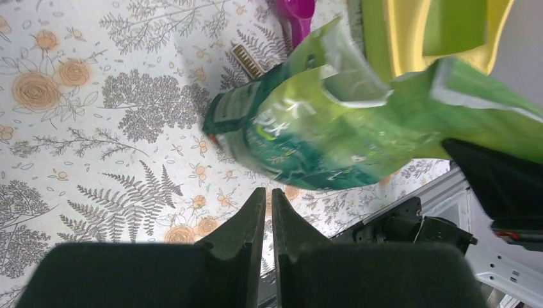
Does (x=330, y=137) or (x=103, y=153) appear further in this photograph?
(x=103, y=153)

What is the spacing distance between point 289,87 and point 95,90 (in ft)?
0.796

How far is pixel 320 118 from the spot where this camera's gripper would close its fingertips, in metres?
0.103

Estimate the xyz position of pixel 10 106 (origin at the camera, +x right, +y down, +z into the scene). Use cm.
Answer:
(-27.2, -5.3, 28.3)

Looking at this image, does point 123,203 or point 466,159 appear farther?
point 123,203

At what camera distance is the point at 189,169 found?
37.6 centimetres

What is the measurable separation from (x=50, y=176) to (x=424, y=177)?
2.225ft

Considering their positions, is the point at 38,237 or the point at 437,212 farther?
the point at 437,212

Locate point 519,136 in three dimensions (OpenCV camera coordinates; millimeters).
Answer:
(176, -15, 195)

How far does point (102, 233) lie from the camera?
1.090 ft

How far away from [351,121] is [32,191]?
1.122 ft

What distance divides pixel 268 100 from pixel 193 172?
0.641 feet

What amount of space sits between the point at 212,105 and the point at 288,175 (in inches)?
5.83

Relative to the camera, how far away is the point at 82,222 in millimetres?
322

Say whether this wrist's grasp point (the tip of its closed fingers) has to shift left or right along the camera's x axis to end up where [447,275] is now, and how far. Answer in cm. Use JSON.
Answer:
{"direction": "right", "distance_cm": 2.2}

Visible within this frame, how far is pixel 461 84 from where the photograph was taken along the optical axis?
17.6 centimetres

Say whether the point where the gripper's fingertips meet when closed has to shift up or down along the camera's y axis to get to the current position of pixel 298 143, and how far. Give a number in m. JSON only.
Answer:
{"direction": "up", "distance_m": 0.032}

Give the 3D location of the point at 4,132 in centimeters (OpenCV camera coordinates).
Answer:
(-27.8, -2.5, 28.2)

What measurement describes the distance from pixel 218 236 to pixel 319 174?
22.7 cm

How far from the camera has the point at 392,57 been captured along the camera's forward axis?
0.429 metres

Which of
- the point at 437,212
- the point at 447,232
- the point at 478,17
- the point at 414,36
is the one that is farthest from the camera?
the point at 437,212

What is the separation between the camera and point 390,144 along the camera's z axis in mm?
250

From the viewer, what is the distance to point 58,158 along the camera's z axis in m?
0.305

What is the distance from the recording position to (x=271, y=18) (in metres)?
0.414

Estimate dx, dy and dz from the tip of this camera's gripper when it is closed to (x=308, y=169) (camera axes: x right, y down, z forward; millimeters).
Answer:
(41, -6, 145)

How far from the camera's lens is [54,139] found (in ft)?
0.992

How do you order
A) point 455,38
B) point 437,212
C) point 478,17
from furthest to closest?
point 437,212 → point 455,38 → point 478,17
